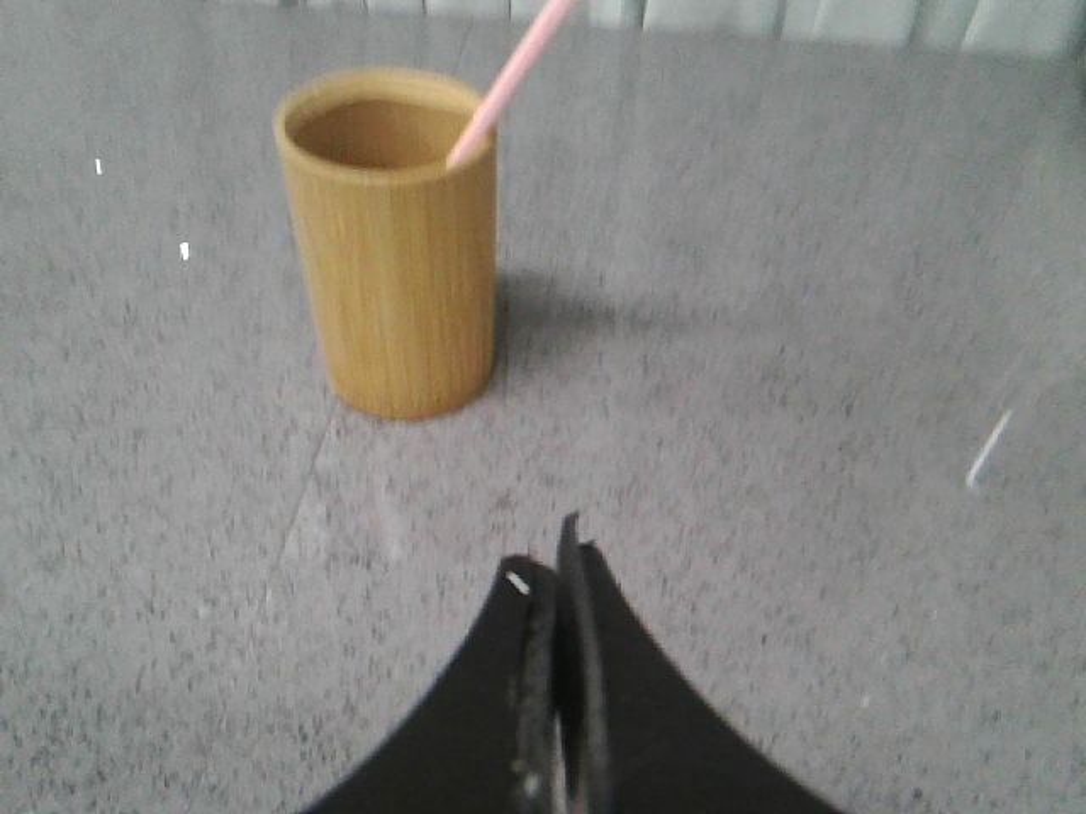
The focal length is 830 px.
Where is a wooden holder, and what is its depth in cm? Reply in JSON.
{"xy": [394, 228], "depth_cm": 29.7}
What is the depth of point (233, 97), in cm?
57.7
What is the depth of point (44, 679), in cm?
29.4
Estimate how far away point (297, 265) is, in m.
0.453
